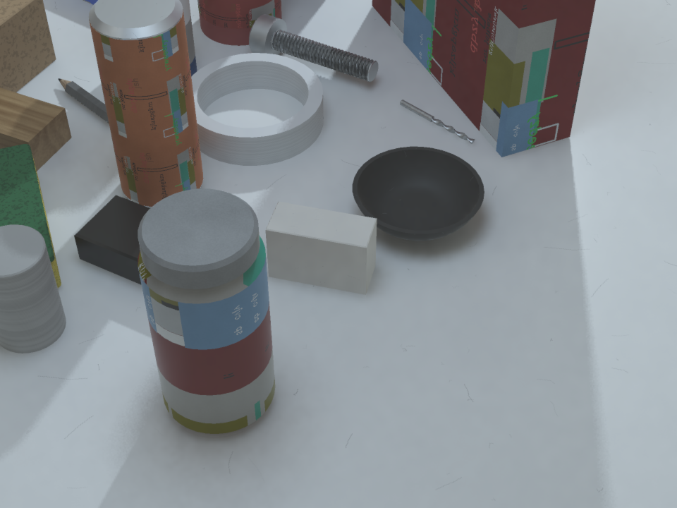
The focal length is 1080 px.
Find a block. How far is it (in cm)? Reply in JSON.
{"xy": [321, 247], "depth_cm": 61.3}
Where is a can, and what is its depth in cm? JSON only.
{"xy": [148, 96], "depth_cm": 61.9}
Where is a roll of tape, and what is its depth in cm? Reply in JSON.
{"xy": [261, 139], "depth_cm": 70.0}
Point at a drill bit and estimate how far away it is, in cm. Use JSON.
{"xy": [435, 121], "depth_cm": 74.4}
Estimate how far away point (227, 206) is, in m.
0.501
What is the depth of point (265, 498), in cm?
53.4
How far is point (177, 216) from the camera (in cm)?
49.6
